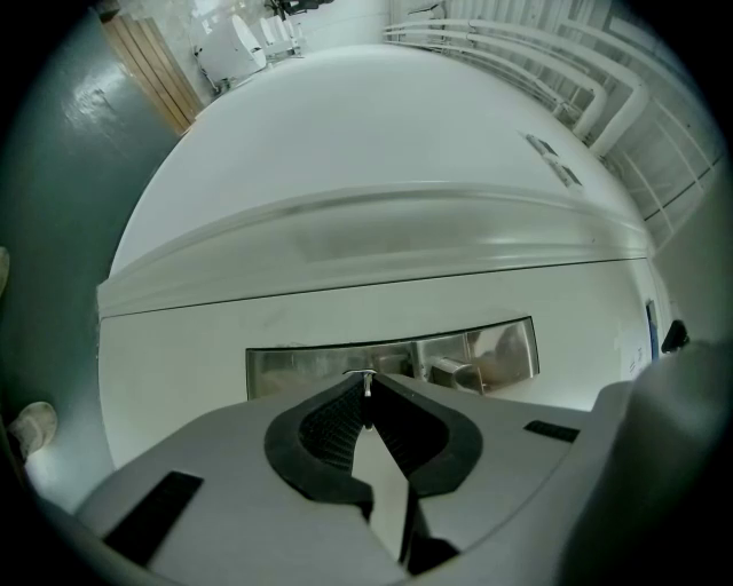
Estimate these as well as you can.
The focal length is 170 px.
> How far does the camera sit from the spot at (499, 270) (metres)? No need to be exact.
About 0.18 m.
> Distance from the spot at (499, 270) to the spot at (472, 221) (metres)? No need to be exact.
About 0.07 m.
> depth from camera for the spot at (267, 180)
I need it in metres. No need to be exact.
About 0.22 m.
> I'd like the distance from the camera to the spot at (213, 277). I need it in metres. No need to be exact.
About 0.18 m.
